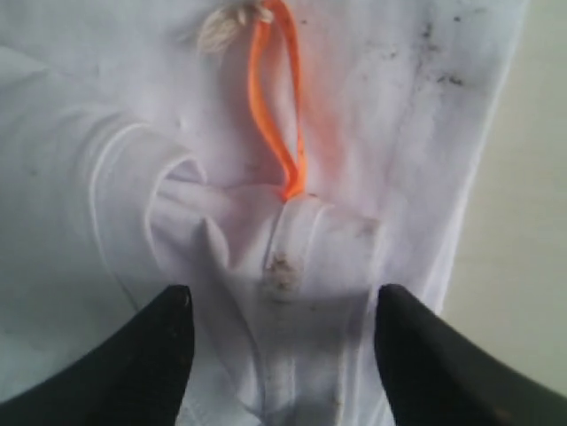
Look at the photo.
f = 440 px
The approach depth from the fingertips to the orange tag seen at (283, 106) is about 0.025 metres.
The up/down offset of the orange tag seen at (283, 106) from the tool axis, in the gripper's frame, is 0.054 metres up.
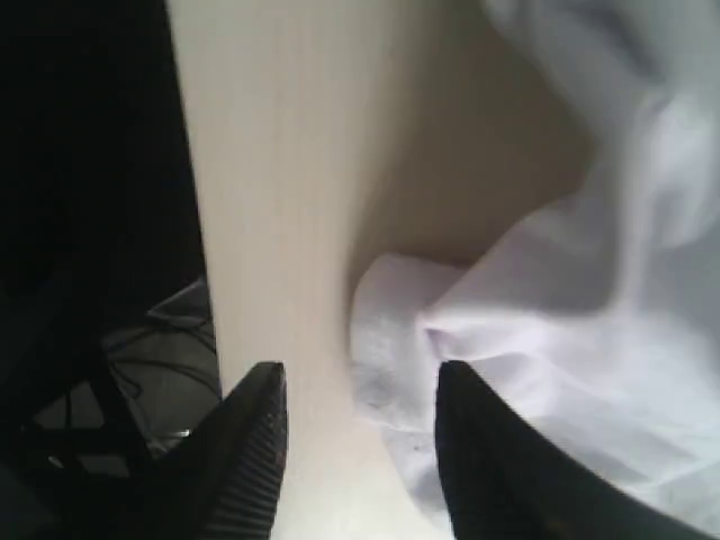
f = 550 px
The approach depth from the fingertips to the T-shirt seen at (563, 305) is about 0.082 metres.
